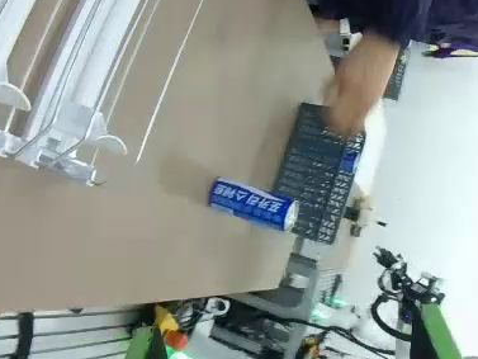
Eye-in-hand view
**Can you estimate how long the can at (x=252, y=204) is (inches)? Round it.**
5 inches.

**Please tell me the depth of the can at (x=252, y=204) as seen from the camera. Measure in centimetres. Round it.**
71 centimetres.

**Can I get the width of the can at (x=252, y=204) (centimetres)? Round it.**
5 centimetres.

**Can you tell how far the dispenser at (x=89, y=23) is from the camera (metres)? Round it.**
0.37 metres.

